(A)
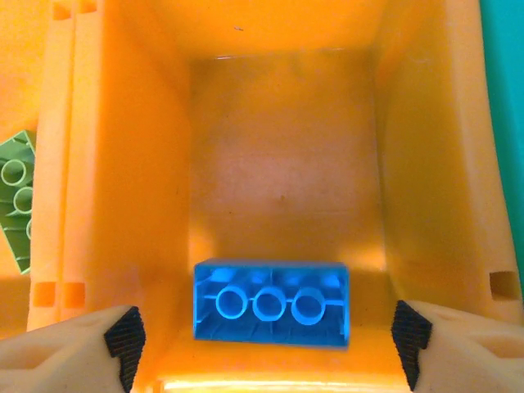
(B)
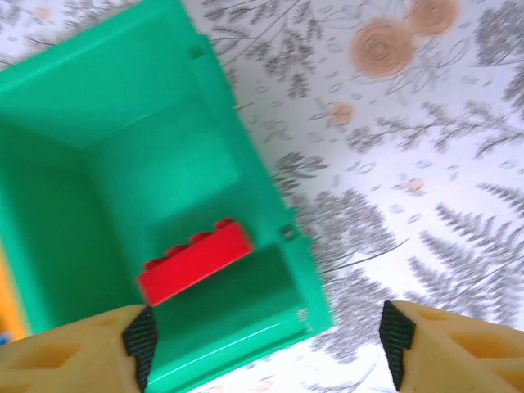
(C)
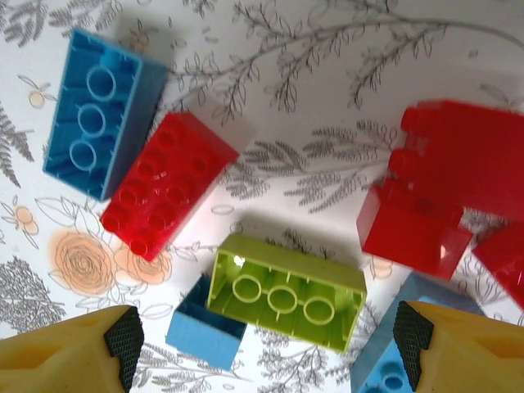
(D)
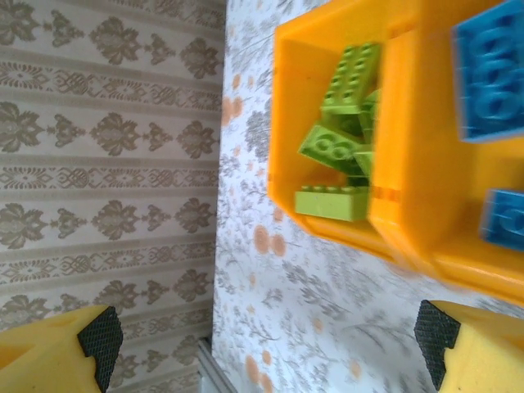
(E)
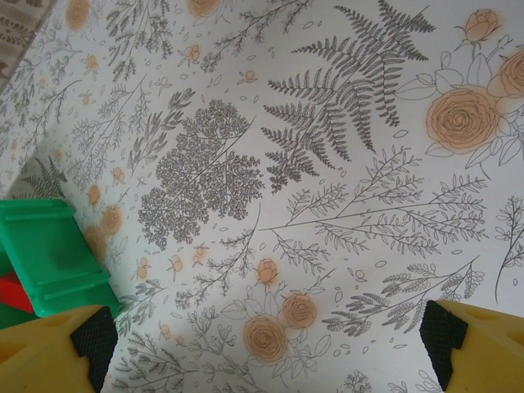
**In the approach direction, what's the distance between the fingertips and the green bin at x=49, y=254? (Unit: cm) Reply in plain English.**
Moving straight along its axis, the tool tip reaches the level of the green bin at x=49, y=254 after 18.9 cm.

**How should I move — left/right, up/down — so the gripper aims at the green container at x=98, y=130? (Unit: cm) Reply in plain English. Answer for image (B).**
To point right at the green container at x=98, y=130, I need to shift 11.0 cm left and 2.2 cm up.

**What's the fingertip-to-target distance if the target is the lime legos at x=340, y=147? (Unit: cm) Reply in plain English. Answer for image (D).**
The gap between the jaw tips and the lime legos at x=340, y=147 is about 19.3 cm.

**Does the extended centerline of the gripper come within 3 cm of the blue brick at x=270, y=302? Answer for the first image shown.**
yes

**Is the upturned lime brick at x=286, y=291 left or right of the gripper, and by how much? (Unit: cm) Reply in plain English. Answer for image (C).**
Laterally, the upturned lime brick at x=286, y=291 lies away from the gripper tips by 0.9 cm right.

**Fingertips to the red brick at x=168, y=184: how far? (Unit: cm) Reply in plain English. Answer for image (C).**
The red brick at x=168, y=184 is located 7.3 cm from the end effector's fingertips.

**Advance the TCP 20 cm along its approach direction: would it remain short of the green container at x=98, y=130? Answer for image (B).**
no

